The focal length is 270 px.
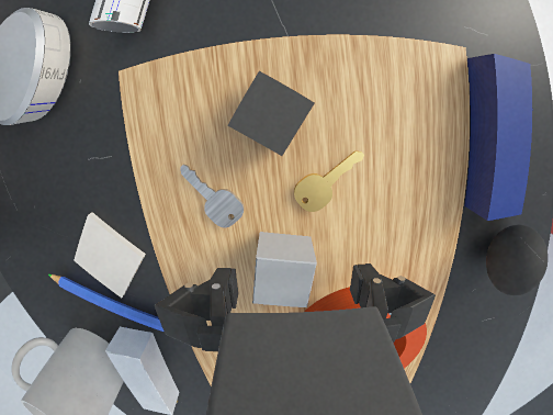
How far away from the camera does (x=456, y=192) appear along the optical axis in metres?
0.16

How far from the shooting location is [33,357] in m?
1.38

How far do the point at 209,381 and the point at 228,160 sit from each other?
229mm

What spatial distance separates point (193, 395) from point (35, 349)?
7.719 feet

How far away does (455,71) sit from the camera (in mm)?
130

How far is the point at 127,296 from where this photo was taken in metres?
0.19

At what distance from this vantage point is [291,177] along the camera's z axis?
15.7 cm

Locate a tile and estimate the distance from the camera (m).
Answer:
(108, 255), 0.173 m

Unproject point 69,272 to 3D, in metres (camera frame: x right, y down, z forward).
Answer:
(-0.191, 0.060, 0.189)

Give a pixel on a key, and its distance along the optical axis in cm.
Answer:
[323,184], 15.5 cm

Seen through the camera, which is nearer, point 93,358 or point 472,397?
point 93,358

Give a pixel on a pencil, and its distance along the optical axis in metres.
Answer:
(108, 303), 0.187 metres

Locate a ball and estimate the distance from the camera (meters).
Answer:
(517, 260), 0.131 meters

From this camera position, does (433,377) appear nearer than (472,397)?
Yes

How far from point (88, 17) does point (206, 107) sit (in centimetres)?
11.8

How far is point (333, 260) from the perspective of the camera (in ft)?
0.58

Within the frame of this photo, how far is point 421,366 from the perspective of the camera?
9.01 inches

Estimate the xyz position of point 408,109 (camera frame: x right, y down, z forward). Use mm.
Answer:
(80, -60, 141)

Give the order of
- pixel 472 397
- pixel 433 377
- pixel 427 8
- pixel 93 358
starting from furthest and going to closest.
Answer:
pixel 472 397 > pixel 433 377 > pixel 93 358 > pixel 427 8

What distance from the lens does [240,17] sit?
12.4cm

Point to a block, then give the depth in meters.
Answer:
[270, 113], 0.116 meters

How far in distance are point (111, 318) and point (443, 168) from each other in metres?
0.31

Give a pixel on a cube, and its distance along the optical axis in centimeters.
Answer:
(283, 270), 14.2 centimeters
